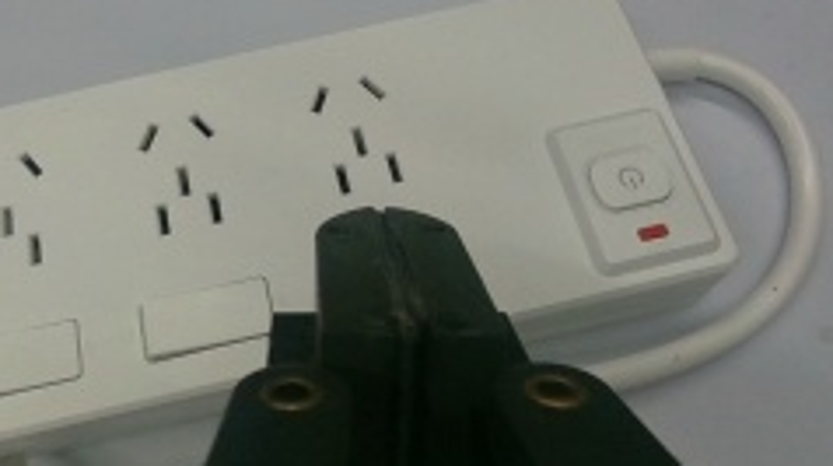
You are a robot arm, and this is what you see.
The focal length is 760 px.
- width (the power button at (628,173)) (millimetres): 18
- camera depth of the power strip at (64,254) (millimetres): 180
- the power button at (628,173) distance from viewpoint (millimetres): 176
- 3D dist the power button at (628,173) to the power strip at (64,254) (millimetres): 133
